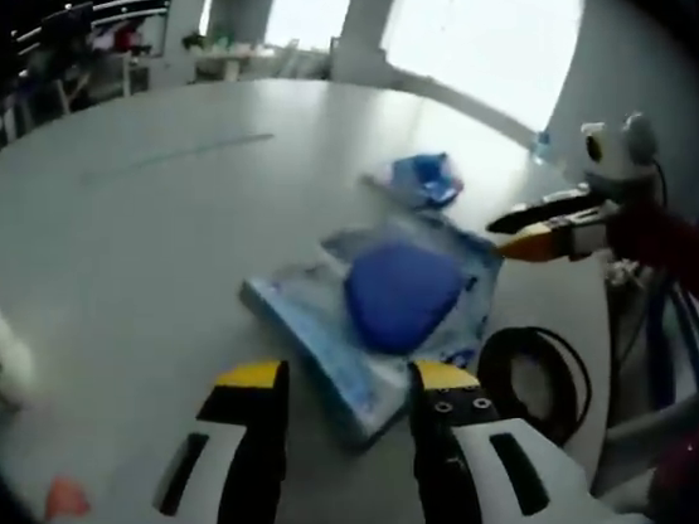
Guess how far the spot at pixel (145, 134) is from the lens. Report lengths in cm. 30.4 centimetres
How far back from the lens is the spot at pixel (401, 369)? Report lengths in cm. 14.4 centimetres
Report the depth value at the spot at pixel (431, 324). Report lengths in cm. 17.1 centimetres
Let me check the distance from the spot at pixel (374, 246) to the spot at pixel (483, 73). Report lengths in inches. 90.8 inches
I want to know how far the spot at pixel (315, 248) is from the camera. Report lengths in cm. 18.9 centimetres
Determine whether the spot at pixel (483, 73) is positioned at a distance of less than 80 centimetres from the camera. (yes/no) no
